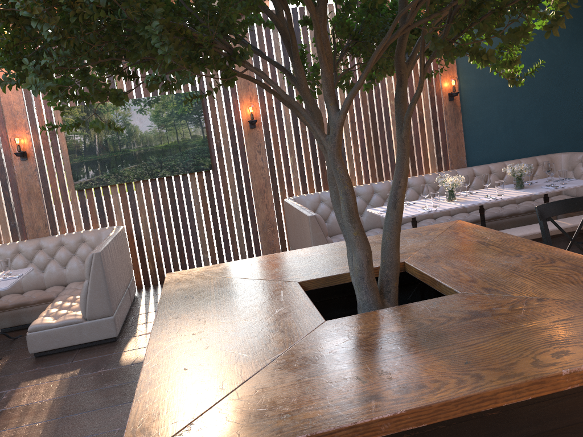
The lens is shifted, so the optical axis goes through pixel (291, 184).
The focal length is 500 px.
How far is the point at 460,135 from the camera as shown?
694 centimetres

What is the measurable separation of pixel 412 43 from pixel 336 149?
35.4 inches

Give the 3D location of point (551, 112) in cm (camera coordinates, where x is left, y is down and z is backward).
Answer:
(-373, -104, -722)

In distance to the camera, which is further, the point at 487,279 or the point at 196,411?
the point at 487,279

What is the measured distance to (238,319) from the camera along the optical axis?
6.29 feet

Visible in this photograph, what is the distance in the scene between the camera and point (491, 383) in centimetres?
123

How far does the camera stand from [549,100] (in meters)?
7.20

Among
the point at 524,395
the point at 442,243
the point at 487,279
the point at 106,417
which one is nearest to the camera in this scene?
the point at 524,395

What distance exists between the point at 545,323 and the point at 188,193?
17.3 ft

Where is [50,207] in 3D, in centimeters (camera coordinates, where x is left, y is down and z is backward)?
(290, 28, -607)

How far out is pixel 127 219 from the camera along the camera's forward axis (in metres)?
6.24

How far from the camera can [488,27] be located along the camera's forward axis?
1.73m

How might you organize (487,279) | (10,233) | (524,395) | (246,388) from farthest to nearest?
(10,233) → (487,279) → (246,388) → (524,395)

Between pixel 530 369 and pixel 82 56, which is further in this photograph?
pixel 82 56

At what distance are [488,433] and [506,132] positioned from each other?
21.0ft

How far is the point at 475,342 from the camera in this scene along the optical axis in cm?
146

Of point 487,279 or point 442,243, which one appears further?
point 442,243

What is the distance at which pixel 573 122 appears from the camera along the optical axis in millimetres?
7296

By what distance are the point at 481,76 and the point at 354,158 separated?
7.06 feet

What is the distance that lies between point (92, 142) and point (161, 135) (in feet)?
2.67

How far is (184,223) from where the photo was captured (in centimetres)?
637

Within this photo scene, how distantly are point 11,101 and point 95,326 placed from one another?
3.03m

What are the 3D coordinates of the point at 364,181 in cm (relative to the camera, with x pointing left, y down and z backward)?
(-98, -4, -676)
